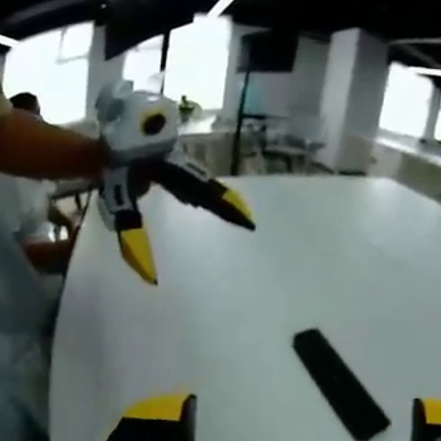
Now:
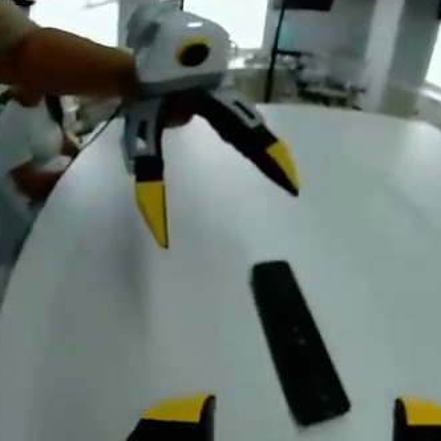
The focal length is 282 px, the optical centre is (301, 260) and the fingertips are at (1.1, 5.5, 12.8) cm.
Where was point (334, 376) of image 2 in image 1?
[370, 399]
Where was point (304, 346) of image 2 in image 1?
[337, 380]
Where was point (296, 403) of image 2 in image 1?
[351, 425]
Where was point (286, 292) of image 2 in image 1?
[322, 349]
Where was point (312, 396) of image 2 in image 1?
[360, 418]
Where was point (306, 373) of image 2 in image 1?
[352, 404]
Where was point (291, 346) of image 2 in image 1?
[330, 382]
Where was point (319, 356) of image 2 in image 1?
[354, 386]
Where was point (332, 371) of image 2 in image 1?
[367, 395]
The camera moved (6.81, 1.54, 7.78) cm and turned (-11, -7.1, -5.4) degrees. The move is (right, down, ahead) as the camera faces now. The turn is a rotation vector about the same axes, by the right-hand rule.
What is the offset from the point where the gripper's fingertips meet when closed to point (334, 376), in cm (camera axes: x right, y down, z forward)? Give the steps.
Match in image 1: (370, 399)
Lens distortion: too large to triangulate
Depth by eye: about 19.0 cm
Right of the camera: about 2.4 cm
Down from the camera: about 8.4 cm
From the fingertips = (right, down, depth) - fingertips = (2.4, 8.4, 19.0) - (1.1, 5.5, 12.8) = (1.3, 2.9, 6.2) cm
Between the fingers? no
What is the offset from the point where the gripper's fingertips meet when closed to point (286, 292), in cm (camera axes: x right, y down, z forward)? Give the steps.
Match in image 1: (322, 349)
Lens distortion: small
Without the rotation = (322, 349) rotated by (11, 7.1, 5.4) degrees = (350, 296)
Disparity in x = 350 - 286 = 64 px
Pixels from centre = 350 - 301 = 49 px
Depth = (focal length * move right - pixels from centre * move ahead) / disparity = (282 * 6.81 - 49 * 7.78) / 64 = (1920.42 - 381.22) / 64 = 1539.2 / 64 = 24.1 cm
Right of the camera = (x - centre x) * depth / focal length = (286 - 301) * 24.1 / 282 = -1.3 cm
Down from the camera = (y - centre y) * depth / focal length = (292 - 260) * 24.1 / 282 = 2.7 cm
From the fingertips = (right, down, depth) - fingertips = (-1.3, 2.7, 24.1) - (1.1, 5.5, 12.8) = (-2.4, -2.8, 11.3) cm
Between the fingers? no
